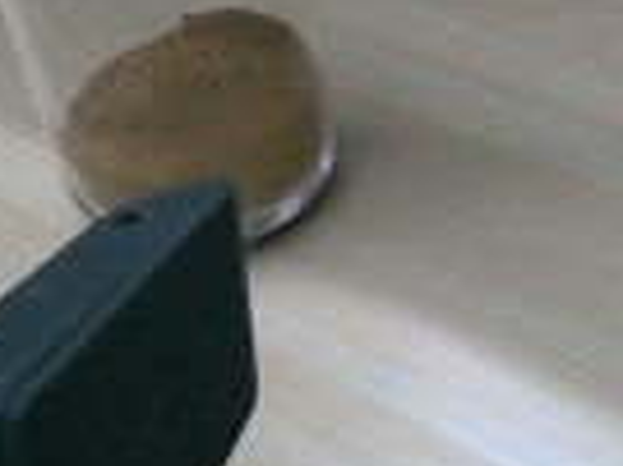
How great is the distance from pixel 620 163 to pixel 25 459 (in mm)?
256

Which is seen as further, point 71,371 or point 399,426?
point 399,426

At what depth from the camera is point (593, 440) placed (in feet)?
0.740

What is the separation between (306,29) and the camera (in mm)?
276

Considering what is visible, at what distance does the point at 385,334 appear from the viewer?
0.862 feet

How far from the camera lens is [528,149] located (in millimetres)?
310

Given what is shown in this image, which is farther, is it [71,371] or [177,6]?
[177,6]

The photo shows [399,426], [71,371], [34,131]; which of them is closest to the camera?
[71,371]

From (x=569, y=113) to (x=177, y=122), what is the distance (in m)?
0.127

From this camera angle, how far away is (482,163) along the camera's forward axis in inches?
12.15

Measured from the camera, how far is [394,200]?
0.990 feet

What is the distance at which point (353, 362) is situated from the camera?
0.258 meters

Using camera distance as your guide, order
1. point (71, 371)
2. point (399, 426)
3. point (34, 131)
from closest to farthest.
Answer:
point (71, 371) → point (399, 426) → point (34, 131)

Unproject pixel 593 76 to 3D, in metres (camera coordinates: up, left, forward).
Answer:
(0.054, -0.096, 0.335)

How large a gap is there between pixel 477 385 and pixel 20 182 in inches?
6.49

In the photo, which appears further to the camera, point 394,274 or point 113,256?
point 394,274

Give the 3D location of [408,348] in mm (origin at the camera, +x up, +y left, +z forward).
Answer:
(-29, -25, 258)

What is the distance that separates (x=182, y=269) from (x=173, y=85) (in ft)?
0.591

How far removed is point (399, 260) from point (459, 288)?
0.021m

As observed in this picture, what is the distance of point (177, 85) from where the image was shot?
0.263m

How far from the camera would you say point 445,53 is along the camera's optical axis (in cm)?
35.9

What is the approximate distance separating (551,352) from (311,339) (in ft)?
0.201

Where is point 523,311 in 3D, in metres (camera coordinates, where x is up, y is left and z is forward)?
(-0.021, -0.055, 0.260)
